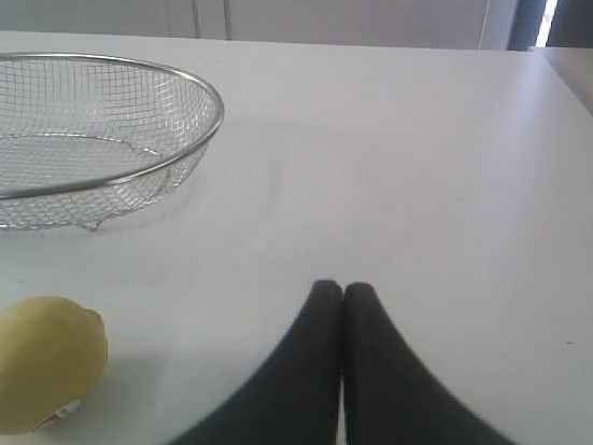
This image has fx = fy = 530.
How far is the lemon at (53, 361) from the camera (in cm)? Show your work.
Real size ≈ 5.7 cm
Edge pixels: (53, 296), (53, 421)
Apparent size = 421 - 296 = 125 px
Distance from the camera = focal length * real size / apparent size = 530 * 5.7 / 125 = 24.2 cm
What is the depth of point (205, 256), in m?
0.36
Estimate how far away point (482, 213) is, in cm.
40.7
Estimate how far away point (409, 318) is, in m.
0.32
